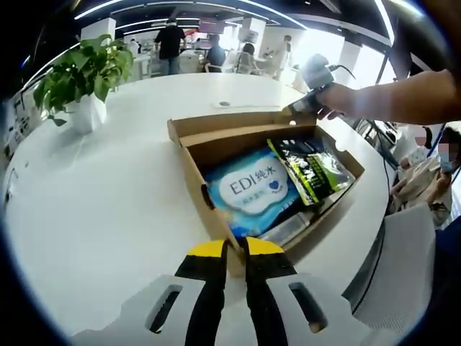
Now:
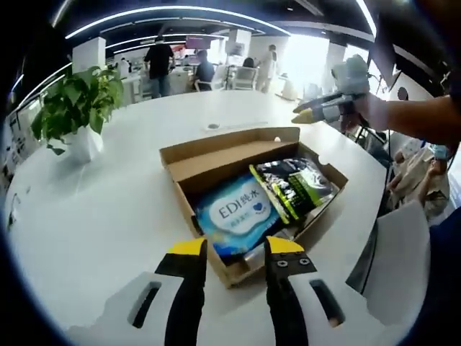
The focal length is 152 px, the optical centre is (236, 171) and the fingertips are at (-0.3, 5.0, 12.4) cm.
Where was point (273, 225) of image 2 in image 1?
[290, 206]
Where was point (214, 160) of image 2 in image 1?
[227, 133]
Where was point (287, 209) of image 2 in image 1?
[307, 190]
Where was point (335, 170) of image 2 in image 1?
[352, 158]
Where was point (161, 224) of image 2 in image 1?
[168, 198]
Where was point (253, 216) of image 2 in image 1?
[268, 195]
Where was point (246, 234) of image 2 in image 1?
[260, 214]
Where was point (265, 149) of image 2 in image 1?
[282, 127]
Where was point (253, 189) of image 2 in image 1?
[269, 165]
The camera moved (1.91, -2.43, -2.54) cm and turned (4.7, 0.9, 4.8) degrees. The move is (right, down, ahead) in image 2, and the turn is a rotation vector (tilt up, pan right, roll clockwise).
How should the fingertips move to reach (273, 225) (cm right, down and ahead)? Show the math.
Match in image 1: (290, 206)
Lens distortion: small
With the camera's turn undone = (290, 206) rotated by (-4.7, -0.9, -4.8) degrees = (292, 214)
Parallax in x = 292 - 273 = 19 px
Pixels from centre = 292 - 236 = 56 px
Depth = (focal length * move right - pixels from centre * move ahead) / parallax = (152 * 1.91 - 56 * (-2.54)) / 19 = (290.32 - (-142.24)) / 19 = 432.56 / 19 = 22.8 cm
Right of the camera ~ 5.9 cm
Down from the camera ~ 8.5 cm
From the fingertips = (right, down, depth) - fingertips = (5.9, 8.5, 22.8) - (-0.3, 5.0, 12.4) = (6.2, 3.5, 10.4) cm
Between the fingers? no
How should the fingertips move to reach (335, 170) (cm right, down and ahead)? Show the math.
Match in image 1: (352, 158)
Lens distortion: too large to triangulate
Depth ~ 27.7 cm
Right of the camera ~ 21.2 cm
Down from the camera ~ -0.3 cm
From the fingertips = (right, down, depth) - fingertips = (21.2, -0.3, 27.7) - (-0.3, 5.0, 12.4) = (21.5, -5.3, 15.3) cm
Between the fingers? no
